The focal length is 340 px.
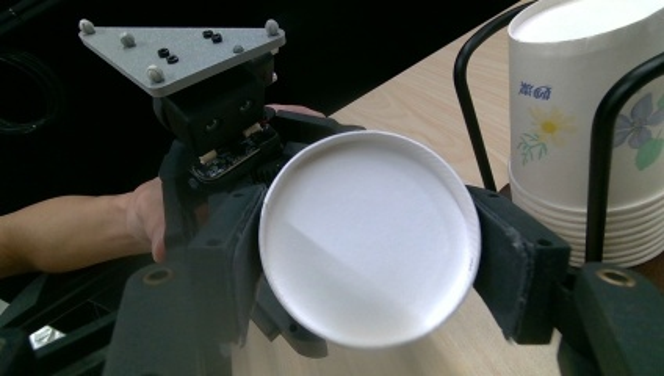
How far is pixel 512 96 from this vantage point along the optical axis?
157 mm

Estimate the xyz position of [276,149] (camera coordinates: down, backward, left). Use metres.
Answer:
(-0.020, -0.183, 0.029)

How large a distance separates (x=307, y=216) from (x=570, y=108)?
0.386ft

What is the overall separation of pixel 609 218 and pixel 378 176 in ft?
0.45

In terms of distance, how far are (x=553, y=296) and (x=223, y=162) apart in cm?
14.7

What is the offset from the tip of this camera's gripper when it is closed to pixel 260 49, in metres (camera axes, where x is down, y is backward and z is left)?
(-0.067, -0.036, 0.040)

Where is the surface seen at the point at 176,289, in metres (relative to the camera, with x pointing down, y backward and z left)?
(0.019, -0.064, 0.029)

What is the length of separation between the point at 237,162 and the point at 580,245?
0.18 metres

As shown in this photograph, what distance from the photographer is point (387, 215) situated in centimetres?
8.2

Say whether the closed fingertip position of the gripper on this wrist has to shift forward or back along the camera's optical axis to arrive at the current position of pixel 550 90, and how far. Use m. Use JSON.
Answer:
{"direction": "forward", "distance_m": 0.021}

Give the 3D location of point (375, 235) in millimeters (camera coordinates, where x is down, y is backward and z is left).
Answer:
(12, -81, -10)

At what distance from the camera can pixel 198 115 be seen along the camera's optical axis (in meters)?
0.15

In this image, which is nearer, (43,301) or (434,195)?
(434,195)

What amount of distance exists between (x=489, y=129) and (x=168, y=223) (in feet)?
0.93

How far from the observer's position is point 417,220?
82mm

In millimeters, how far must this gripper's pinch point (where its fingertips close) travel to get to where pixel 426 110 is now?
311

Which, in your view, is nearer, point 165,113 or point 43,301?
point 165,113

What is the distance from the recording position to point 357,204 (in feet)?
0.27

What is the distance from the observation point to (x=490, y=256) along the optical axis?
0.269 ft

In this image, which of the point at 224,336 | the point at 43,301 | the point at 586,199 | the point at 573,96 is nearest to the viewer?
the point at 224,336

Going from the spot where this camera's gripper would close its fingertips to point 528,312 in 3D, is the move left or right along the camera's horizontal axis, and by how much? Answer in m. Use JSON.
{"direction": "right", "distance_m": 0.033}

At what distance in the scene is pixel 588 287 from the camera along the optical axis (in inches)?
2.45

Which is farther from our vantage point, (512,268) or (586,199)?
(586,199)

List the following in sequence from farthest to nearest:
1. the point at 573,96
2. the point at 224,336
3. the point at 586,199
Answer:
the point at 586,199 > the point at 573,96 > the point at 224,336

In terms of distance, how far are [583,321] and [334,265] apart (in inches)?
1.92

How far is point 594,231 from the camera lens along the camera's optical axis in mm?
145

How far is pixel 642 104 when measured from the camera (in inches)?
4.99
